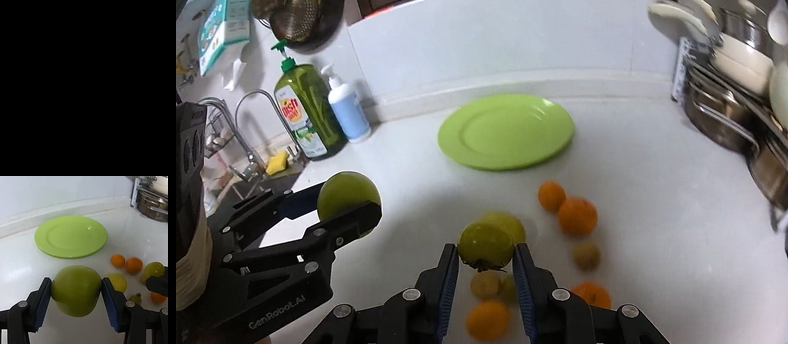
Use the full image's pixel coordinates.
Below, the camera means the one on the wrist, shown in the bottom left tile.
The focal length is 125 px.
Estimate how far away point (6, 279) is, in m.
0.26
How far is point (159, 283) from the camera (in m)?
0.12
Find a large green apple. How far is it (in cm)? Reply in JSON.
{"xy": [75, 293], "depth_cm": 9.3}
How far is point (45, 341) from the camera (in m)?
0.17
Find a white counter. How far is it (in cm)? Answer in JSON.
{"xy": [6, 273], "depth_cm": 27.8}
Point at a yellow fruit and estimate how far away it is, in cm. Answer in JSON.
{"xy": [116, 282], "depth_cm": 21.1}
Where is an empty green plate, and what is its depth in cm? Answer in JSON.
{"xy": [70, 236], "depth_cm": 39.1}
